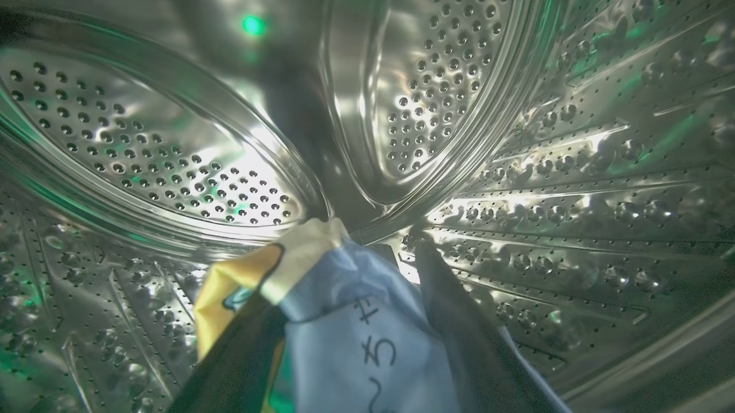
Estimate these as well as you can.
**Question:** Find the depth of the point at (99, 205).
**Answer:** Around 11.2 in.

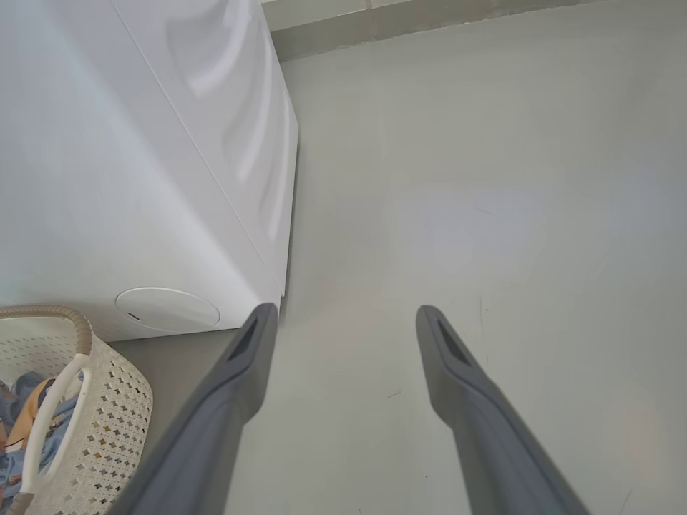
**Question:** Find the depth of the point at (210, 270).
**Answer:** Around 12.7 in.

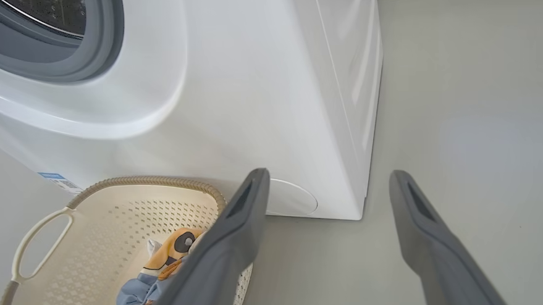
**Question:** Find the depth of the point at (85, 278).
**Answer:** Around 20.3 in.

